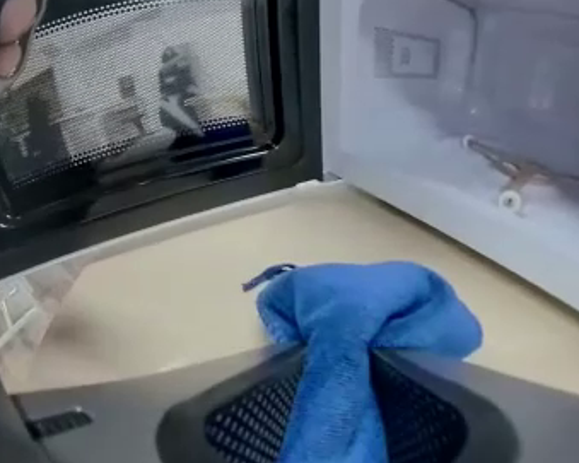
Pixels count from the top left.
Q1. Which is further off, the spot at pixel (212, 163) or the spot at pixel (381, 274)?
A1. The spot at pixel (212, 163).

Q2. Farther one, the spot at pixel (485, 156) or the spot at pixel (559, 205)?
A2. The spot at pixel (485, 156).

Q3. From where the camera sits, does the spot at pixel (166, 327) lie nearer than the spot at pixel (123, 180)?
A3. Yes.

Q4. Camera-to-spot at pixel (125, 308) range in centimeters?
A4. Around 16.9 cm.

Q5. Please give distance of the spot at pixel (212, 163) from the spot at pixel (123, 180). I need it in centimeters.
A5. Around 7.5 cm.

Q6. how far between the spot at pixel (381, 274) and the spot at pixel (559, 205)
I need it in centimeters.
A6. Around 19.0 cm.

